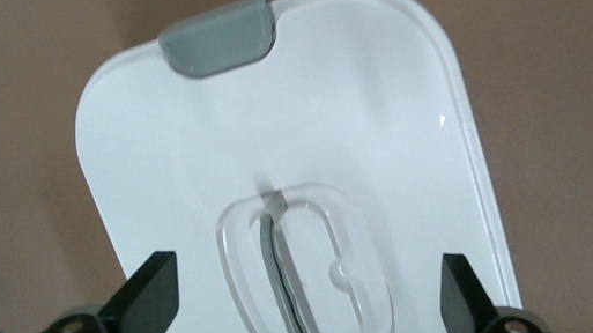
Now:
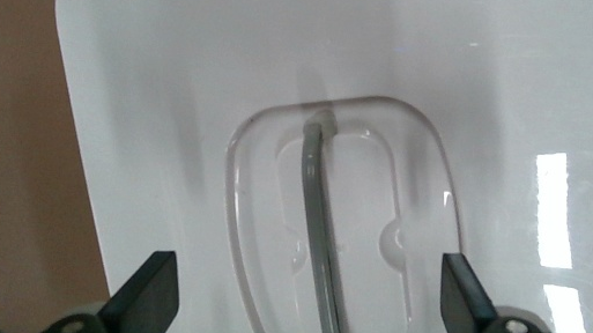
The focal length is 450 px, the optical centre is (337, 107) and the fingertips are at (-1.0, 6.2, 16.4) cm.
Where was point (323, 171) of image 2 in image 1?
[281, 234]
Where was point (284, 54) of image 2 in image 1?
[242, 163]
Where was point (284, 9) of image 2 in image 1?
[235, 134]
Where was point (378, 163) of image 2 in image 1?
[318, 225]
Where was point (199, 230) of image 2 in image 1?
[205, 283]
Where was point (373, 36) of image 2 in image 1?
[297, 144]
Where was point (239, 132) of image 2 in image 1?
[222, 216]
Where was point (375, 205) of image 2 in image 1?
[321, 252]
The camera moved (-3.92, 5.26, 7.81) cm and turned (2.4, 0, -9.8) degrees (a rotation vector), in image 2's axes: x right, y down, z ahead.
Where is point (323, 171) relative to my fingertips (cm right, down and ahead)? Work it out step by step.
Same point in image 1: (281, 234)
Lens distortion: small
Without the rotation = (281, 234) rotated by (-2.4, 0, 9.8) degrees = (258, 243)
Parallax in y = 243 - 171 = 72 px
Pixels from centre = 243 - 107 = 136 px
Depth = (focal length × move down - pixels from centre × move ahead) / parallax = (450 × 5.26 - 136 × 7.81) / 72 = (2367 - 1062.16) / 72 = 1304.84 / 72 = 18.1 cm
Right of the camera = (x - centre x) × depth / focal length = (323 - 337) × 18.1 / 450 = -0.6 cm
Down from the camera = (y - centre y) × depth / focal length = (171 - 107) × 18.1 / 450 = 2.6 cm
Offset = (right, down, depth) - fingertips = (-0.6, 2.6, 18.1) - (-1.0, 6.2, 16.4) = (0.4, -3.6, 1.7) cm
If I closed now, would that point be between the fingertips? no
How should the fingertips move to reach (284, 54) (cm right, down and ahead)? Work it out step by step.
Same point in image 1: (242, 163)
Lens distortion: small
Without the rotation = (242, 163) rotated by (-2.4, 0, 9.8) degrees = (232, 165)
Parallax in y = 165 - 54 = 111 px
Pixels from centre = 165 - 107 = 58 px
Depth = (focal length × move down - pixels from centre × move ahead) / parallax = (450 × 5.26 - 58 × 7.81) / 111 = (2367 - 452.98) / 111 = 1914.02 / 111 = 17.2 cm
Right of the camera = (x - centre x) × depth / focal length = (284 - 337) × 17.2 / 450 = -2.0 cm
Down from the camera = (y - centre y) × depth / focal length = (54 - 107) × 17.2 / 450 = -2.0 cm
Offset = (right, down, depth) - fingertips = (-2.0, -2.0, 17.2) - (-1.0, 6.2, 16.4) = (-1.0, -8.2, 0.8) cm
If I closed now, would that point be between the fingertips? no
